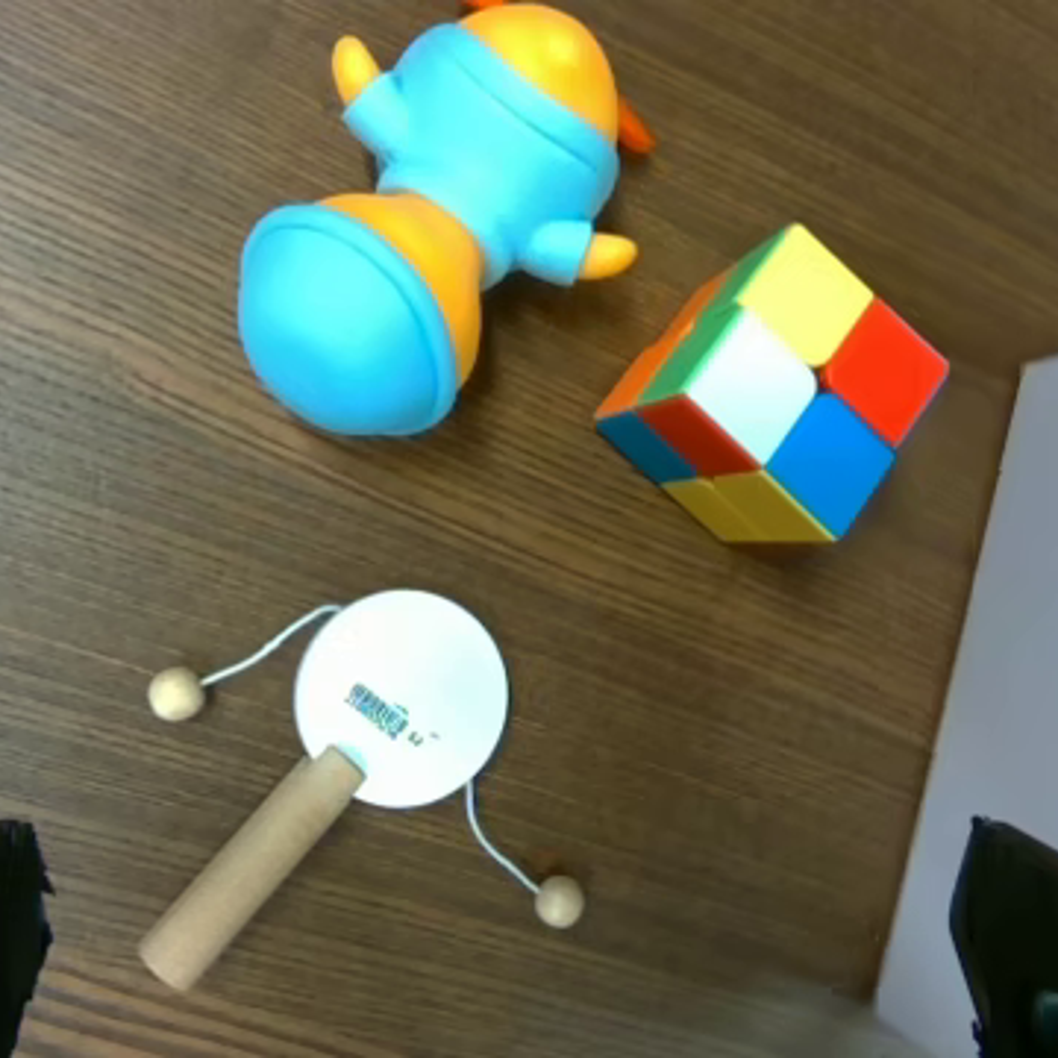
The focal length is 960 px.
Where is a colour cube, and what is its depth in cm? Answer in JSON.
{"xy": [774, 389], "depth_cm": 20.2}
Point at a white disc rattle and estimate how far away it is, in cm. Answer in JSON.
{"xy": [386, 721], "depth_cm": 21.9}
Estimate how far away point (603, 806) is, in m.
0.24
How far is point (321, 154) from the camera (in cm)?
23.1
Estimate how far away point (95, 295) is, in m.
0.22
